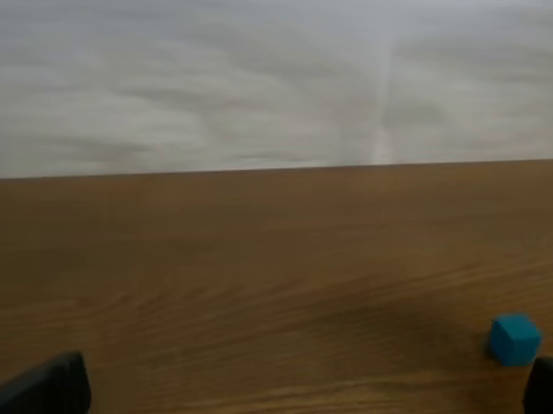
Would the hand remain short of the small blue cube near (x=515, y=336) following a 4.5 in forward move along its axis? Yes.
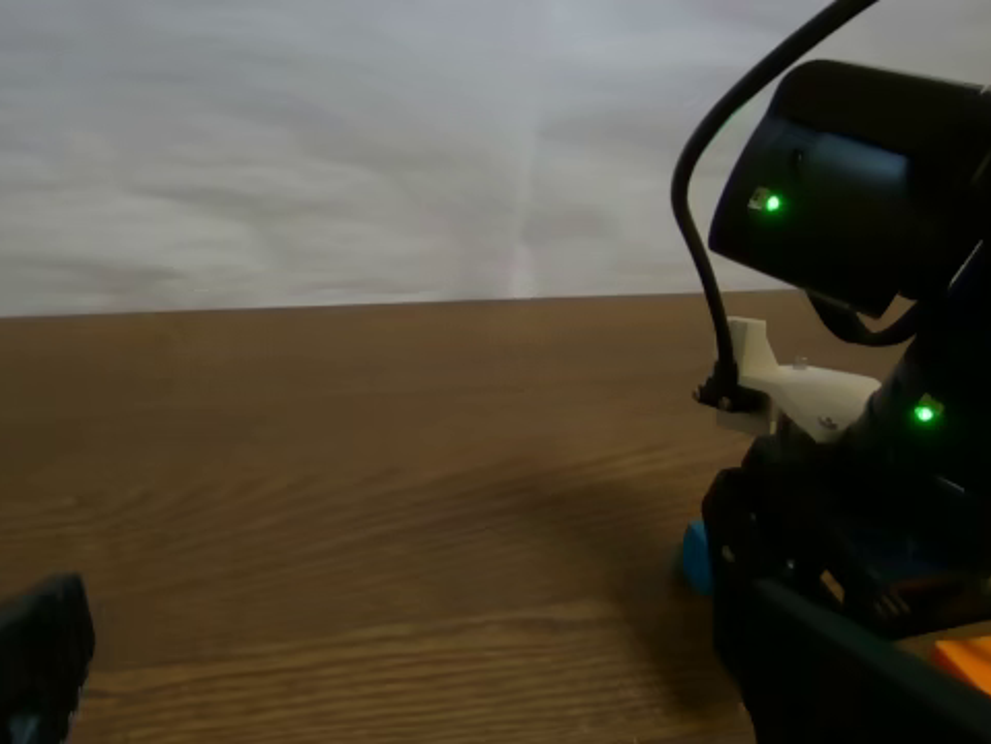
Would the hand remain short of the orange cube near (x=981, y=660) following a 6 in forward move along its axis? No.
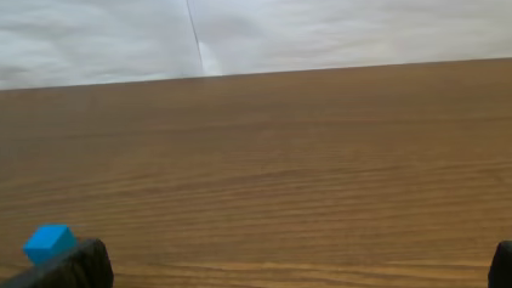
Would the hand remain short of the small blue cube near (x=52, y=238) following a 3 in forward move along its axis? Yes.
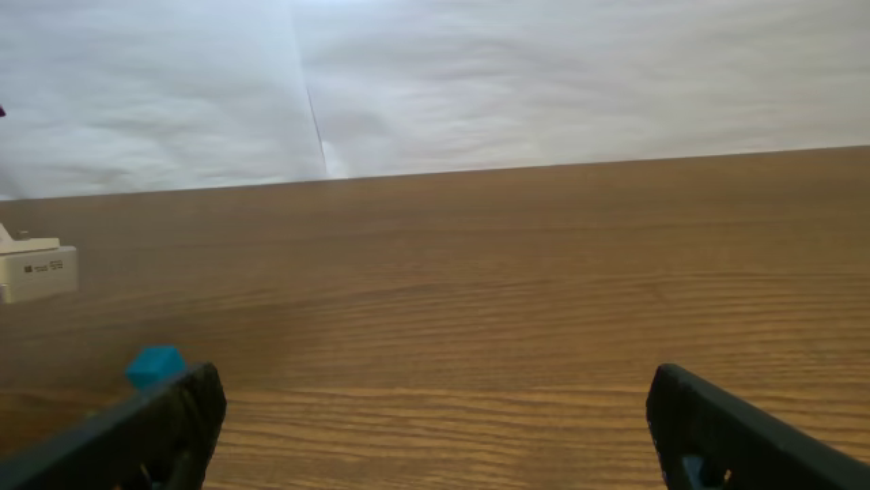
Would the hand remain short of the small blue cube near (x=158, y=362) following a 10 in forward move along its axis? No.
